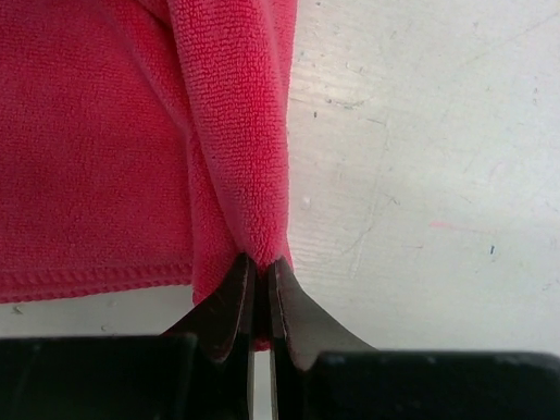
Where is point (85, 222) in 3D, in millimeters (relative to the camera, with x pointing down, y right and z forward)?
(5, -73, 157)

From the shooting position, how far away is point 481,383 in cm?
3.2

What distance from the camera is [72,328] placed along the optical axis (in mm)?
165

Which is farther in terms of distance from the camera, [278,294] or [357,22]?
[357,22]

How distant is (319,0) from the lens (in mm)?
167

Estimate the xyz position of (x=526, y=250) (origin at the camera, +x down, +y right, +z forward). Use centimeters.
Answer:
(2.1, 12.5, 21.9)

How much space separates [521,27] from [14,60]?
0.208 meters

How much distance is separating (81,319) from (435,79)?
0.178 metres

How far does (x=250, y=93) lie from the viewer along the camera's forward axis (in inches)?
5.30

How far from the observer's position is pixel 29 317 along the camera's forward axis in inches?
6.27

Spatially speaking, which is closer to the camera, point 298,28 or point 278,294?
point 278,294

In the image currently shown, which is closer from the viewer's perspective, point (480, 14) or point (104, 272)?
point (104, 272)

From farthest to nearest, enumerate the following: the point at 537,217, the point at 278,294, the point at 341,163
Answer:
the point at 537,217, the point at 341,163, the point at 278,294

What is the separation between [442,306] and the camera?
211mm

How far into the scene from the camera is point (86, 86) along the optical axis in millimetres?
149

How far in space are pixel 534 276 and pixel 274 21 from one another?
18.3cm

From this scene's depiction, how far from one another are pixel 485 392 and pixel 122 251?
0.151 m

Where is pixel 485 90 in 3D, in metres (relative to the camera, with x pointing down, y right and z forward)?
(-0.054, 0.093, 0.195)

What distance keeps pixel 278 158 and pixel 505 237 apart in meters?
0.137

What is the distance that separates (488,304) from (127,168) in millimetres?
185

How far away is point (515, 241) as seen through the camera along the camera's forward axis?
0.710ft

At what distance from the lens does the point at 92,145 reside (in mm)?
153

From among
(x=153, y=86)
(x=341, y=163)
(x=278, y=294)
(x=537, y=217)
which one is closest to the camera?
(x=278, y=294)
